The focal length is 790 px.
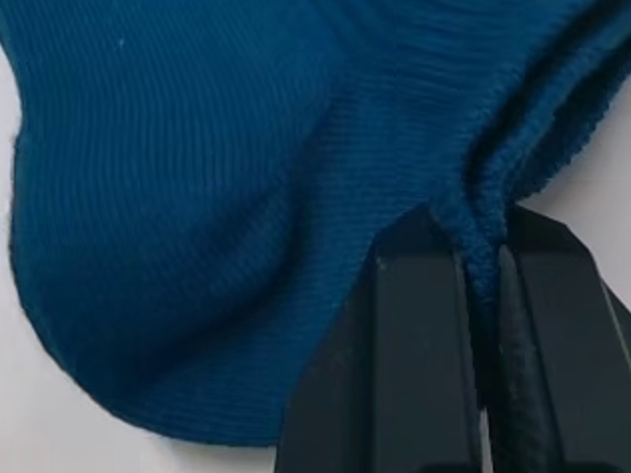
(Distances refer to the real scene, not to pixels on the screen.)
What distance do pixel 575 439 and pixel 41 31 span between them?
102 millimetres

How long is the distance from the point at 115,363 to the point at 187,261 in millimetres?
15

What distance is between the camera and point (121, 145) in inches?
4.36

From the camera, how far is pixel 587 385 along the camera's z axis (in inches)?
2.51

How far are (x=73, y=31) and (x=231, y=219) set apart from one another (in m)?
0.045

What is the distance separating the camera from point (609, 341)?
0.067m

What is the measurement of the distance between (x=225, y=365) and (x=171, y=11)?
0.056 m

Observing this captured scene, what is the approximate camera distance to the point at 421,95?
4.04 inches

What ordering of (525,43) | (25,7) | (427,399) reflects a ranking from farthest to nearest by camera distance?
(25,7), (525,43), (427,399)

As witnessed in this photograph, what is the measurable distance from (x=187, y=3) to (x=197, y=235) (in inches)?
1.63

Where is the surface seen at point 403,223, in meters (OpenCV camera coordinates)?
(0.010, -0.001, 0.087)

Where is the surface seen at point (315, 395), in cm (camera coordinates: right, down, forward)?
(0.0, 1.3, 6.8)

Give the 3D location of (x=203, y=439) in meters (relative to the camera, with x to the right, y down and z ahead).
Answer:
(-0.014, 0.025, 0.103)

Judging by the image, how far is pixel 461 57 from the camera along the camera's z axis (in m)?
0.100

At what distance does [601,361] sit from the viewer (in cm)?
6.6

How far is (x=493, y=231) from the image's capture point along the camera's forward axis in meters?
0.082

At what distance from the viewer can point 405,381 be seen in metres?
0.065

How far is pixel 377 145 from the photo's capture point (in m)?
0.105

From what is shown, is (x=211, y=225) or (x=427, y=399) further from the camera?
(x=211, y=225)

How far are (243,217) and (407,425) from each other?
48 millimetres

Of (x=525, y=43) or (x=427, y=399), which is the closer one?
(x=427, y=399)

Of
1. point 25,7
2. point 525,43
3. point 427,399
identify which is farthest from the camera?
point 25,7

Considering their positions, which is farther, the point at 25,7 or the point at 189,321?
the point at 25,7
